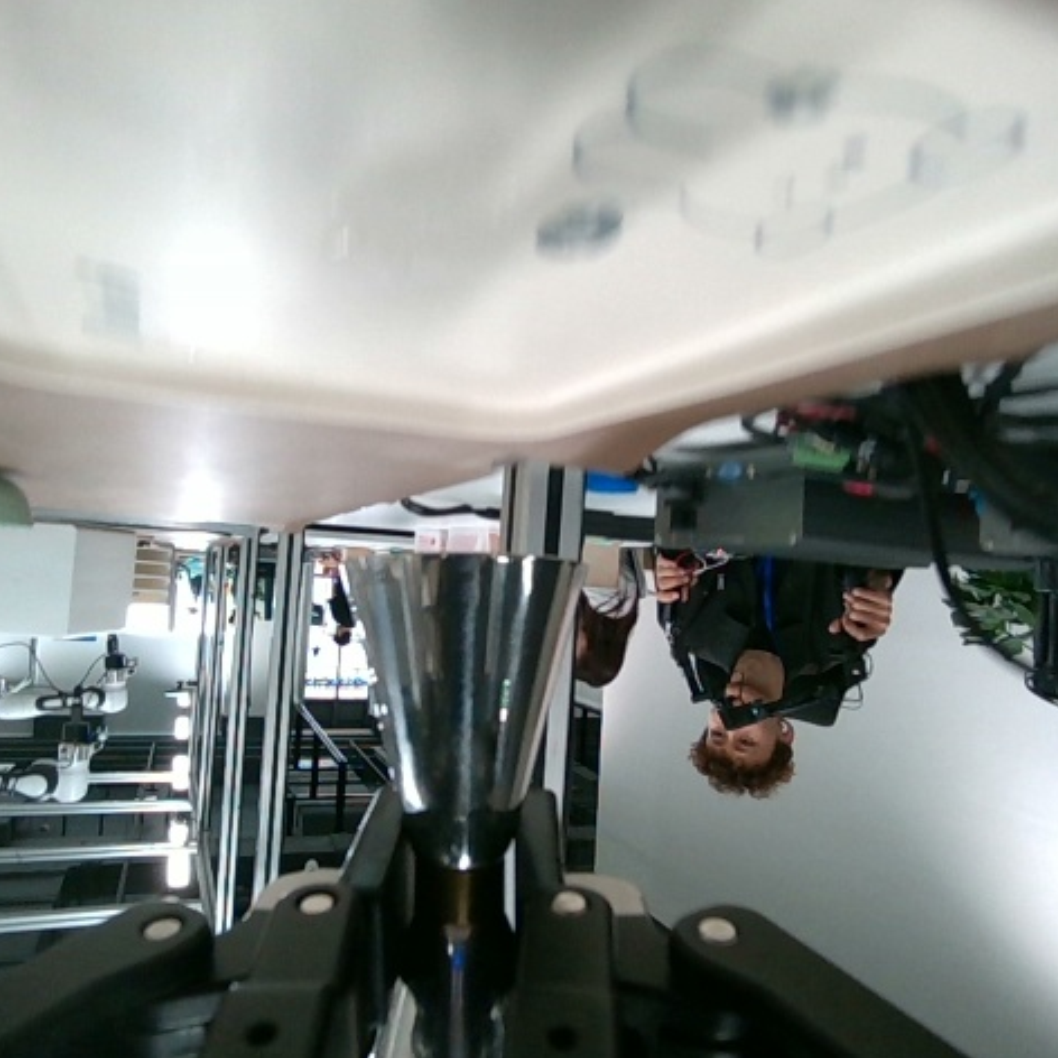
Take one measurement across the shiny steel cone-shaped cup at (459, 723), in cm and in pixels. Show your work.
Physical span ≈ 4.8 cm
Edges: (456, 868), (463, 557)
Span in the image = √((463 - 456)² + (868 - 557)²) = 311 px
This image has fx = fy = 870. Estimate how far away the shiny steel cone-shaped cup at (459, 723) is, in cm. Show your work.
Distance from the camera = focal length × physical span / span in the image = 870 × 4.8 / 311 = 13.4 cm
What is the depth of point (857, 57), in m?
0.121
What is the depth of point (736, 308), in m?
0.231
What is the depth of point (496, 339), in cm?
27.6
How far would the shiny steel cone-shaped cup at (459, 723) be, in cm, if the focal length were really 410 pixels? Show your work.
Distance from the camera = focal length × physical span / span in the image = 410 × 4.8 / 311 = 6.3 cm
